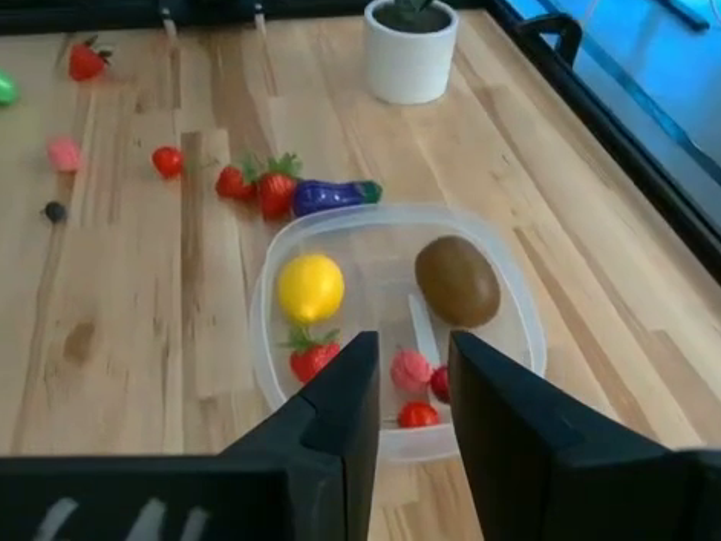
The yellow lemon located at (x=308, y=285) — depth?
Around 0.327m.
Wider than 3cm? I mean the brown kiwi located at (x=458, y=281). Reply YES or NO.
YES.
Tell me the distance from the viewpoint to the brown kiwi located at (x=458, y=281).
Around 0.324m.
